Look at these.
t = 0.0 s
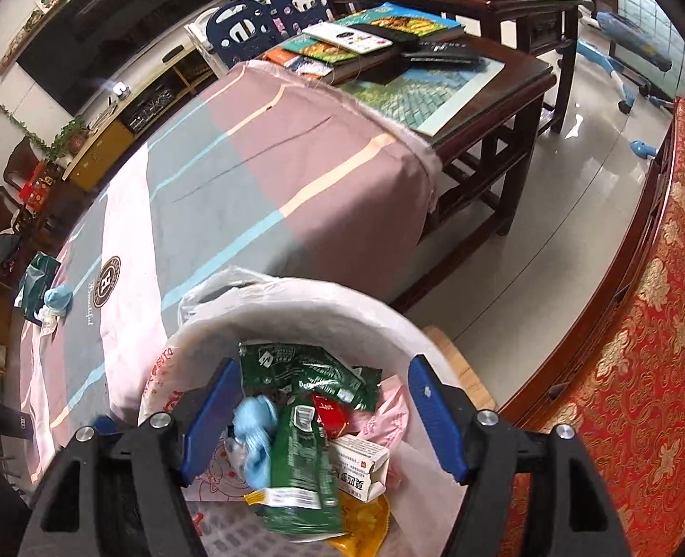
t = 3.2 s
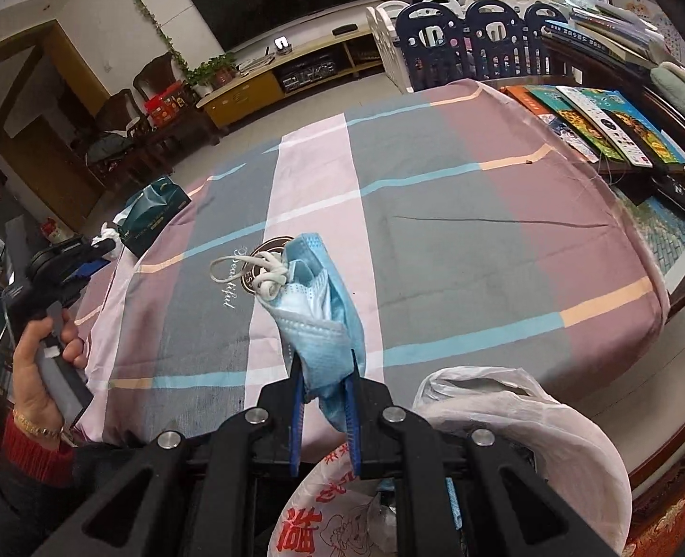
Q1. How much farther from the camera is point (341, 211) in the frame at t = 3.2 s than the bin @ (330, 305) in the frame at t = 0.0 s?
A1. 145 mm.

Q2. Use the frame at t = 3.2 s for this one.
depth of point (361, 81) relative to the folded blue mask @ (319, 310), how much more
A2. 1766 mm.

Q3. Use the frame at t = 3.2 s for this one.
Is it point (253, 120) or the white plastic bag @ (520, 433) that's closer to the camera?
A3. The white plastic bag @ (520, 433).

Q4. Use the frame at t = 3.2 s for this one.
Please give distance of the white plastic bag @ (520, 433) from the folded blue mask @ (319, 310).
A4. 174 mm.

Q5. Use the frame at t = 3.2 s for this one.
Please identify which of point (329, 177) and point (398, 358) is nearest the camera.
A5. Point (398, 358).

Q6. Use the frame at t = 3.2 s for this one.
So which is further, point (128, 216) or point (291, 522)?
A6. Point (128, 216).

